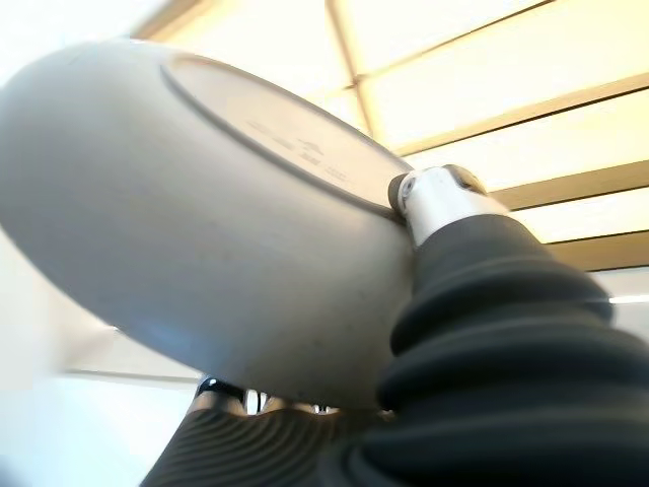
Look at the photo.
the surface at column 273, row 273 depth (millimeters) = 76
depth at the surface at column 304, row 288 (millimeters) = 78
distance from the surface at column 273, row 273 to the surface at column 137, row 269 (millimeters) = 32
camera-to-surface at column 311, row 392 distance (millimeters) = 79
